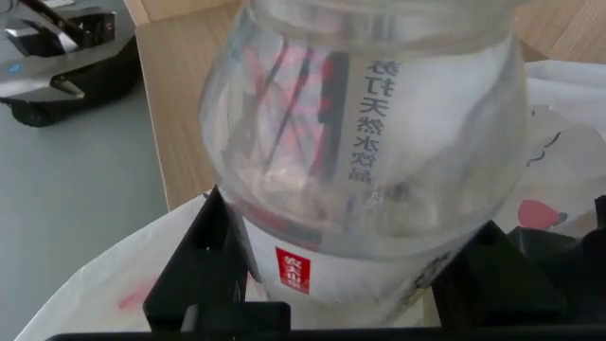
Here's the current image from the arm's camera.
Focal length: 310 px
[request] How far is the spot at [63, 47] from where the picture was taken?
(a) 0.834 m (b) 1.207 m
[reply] (b)
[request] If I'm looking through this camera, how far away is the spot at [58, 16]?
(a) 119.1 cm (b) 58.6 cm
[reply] (a)
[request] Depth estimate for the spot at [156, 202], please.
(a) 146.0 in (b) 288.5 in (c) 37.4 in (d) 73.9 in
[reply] (c)
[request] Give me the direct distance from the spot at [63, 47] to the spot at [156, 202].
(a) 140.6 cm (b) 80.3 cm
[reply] (b)
